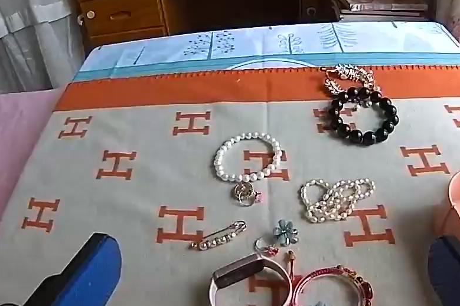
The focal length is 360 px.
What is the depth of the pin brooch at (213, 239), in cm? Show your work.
True size ≈ 5.2 cm
Endpoints: (194, 249), (246, 224)
Apparent size = √((246 − 194)² + (249 − 224)²) = 58 px
Distance from the camera = focal length × true size / apparent size = 360 × 5.2 / 58 = 32.3 cm
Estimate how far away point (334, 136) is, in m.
0.406
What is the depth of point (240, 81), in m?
0.497
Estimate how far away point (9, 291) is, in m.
0.269
